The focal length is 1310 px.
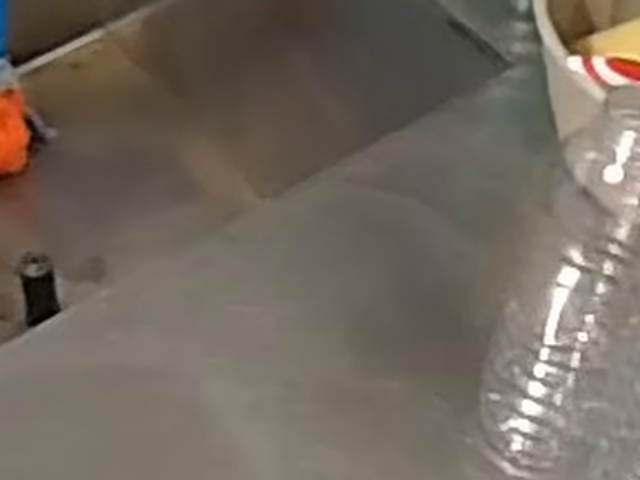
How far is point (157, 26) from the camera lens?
4.194ft

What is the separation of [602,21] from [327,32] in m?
0.286

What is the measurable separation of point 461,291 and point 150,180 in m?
0.576

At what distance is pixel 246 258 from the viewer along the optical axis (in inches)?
26.81

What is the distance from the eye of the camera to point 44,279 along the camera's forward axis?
1.037m

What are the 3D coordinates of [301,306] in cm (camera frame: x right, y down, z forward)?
(-1.0, 3.4, 67.3)

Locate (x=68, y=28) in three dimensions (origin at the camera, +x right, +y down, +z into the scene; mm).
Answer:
(-242, -204, 1256)

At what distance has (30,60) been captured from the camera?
124.0 centimetres

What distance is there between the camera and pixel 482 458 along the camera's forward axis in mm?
632

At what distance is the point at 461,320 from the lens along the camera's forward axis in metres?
0.687

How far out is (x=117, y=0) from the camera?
1277mm

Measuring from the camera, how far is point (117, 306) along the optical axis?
0.664 meters

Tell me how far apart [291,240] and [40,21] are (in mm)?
626

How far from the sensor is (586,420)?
60.3cm

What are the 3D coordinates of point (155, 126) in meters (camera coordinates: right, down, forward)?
(-0.159, -0.110, 1.267)

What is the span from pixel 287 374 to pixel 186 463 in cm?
6.6

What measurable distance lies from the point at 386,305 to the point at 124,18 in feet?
2.293

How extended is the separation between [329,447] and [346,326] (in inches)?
3.56
